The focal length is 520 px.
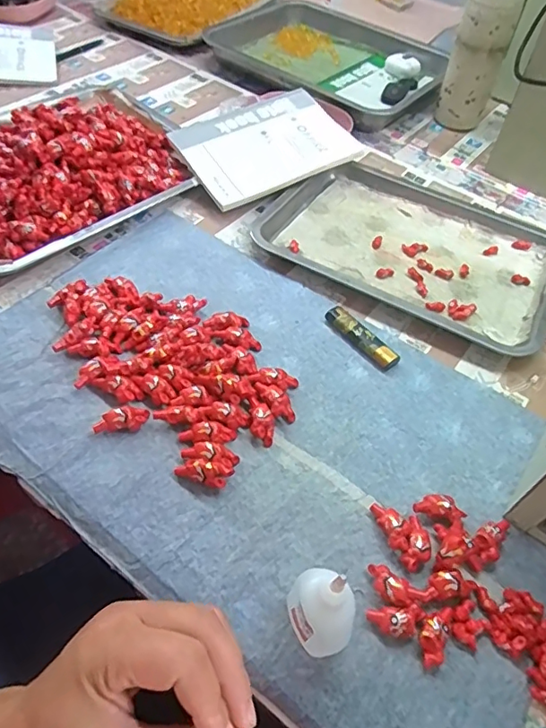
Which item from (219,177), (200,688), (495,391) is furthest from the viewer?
(219,177)

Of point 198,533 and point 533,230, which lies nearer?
point 198,533

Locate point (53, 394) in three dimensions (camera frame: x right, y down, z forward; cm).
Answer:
(-17.9, 2.5, 42.7)

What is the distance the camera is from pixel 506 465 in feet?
1.36

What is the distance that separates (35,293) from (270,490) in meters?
0.30

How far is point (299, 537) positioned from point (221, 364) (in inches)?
6.10

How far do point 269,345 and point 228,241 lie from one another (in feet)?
0.52

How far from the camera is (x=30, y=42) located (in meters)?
0.78

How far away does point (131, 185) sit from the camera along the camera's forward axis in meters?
0.56

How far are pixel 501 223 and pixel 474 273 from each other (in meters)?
0.11

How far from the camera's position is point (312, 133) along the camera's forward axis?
63.9 cm

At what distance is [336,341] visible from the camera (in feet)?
1.59

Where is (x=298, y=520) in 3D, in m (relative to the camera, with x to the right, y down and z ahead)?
(0.018, 0.113, 0.379)

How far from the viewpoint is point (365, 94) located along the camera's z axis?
0.79 meters

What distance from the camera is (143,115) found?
0.67m

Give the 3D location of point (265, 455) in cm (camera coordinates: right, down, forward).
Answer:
(-0.5, 7.2, 40.8)

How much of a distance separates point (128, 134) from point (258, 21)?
45.1 centimetres

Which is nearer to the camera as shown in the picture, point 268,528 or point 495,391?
point 268,528

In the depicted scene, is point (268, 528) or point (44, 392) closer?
point (268, 528)

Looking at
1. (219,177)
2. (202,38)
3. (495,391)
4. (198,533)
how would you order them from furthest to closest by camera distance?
(202,38), (219,177), (495,391), (198,533)

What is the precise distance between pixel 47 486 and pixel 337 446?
8.65 inches

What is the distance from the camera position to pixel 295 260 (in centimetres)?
52.7

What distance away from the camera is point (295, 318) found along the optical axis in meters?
0.50
